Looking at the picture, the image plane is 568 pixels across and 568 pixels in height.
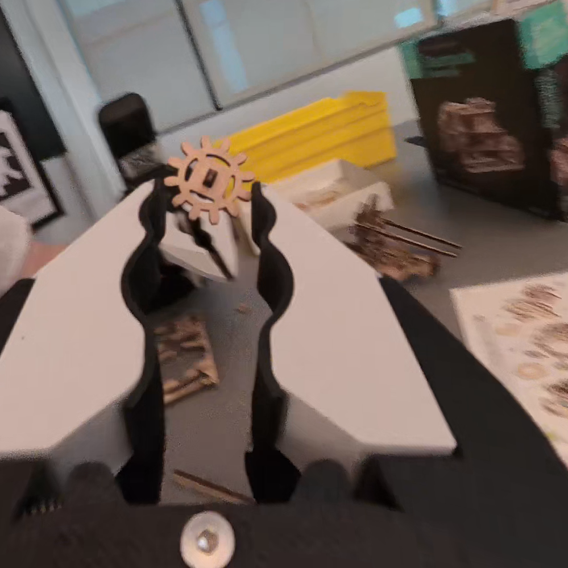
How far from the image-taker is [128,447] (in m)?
0.074

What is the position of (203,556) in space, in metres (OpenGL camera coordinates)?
(-0.010, -0.031, -0.057)

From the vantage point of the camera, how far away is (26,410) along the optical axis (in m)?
0.066

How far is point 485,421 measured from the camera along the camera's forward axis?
0.247 feet

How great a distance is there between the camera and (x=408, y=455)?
0.229ft

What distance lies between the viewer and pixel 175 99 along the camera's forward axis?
2856mm

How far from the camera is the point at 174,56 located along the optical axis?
2750 millimetres

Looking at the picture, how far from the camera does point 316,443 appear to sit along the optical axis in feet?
0.241

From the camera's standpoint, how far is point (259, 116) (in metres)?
2.935

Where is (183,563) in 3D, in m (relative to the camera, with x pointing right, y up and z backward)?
(-0.012, -0.029, -0.053)

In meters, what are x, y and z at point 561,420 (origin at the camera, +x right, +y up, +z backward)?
(0.125, -0.060, -0.249)

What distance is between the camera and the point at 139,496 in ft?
0.915
